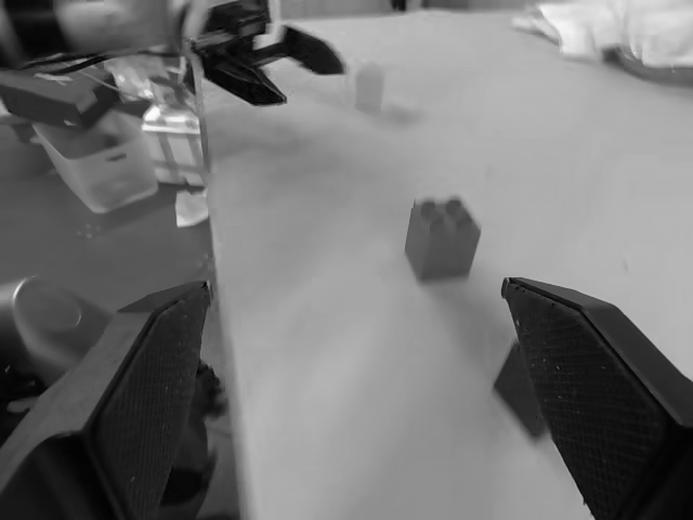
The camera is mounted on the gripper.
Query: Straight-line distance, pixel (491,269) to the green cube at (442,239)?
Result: approx. 5.0 centimeters
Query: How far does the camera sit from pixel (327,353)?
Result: approx. 21.5 centimeters
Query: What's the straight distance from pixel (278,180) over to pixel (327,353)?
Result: approx. 16.6 centimeters
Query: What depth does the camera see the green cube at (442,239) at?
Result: approx. 23.4 centimeters
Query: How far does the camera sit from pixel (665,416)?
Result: approx. 5.7 centimeters
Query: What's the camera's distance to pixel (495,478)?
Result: approx. 16.8 centimeters
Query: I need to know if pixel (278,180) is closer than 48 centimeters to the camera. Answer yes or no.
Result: yes
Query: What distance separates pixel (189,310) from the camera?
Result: approx. 9.1 centimeters
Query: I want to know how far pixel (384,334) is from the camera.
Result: approx. 22.5 centimeters
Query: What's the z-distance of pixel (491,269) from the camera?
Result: approx. 26.3 centimeters
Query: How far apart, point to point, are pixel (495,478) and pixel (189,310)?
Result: approx. 14.4 centimeters
